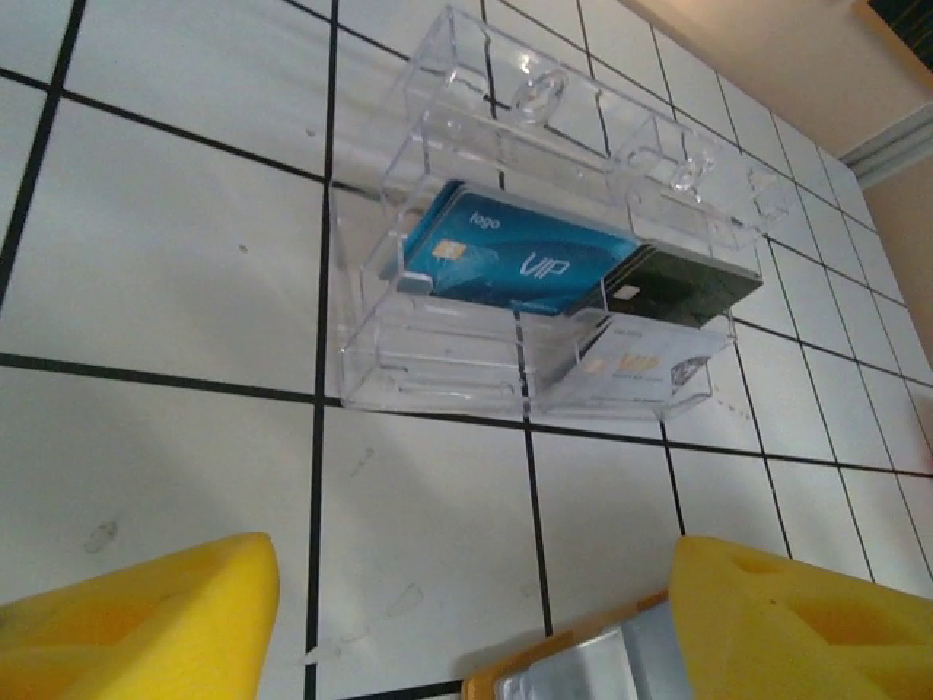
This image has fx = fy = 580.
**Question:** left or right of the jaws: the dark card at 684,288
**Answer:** Right, as far as I can tell.

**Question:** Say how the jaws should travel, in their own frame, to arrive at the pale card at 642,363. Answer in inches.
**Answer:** You'd move 3.3 in to the right, 2.2 in down and 7.0 in forward.

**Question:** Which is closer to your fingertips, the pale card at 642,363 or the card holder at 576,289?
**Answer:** Should be the card holder.

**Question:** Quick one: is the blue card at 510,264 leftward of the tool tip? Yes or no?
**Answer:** no

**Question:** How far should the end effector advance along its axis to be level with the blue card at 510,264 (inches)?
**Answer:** Approximately 5.7 in.

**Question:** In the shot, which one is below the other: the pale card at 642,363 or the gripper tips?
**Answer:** In the shot, the gripper tips are below the pale card at 642,363.

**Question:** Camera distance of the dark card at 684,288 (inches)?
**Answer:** About 10.5 in from the camera.

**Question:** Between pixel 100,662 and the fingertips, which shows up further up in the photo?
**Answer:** In the photo, the fingertips appear further up.

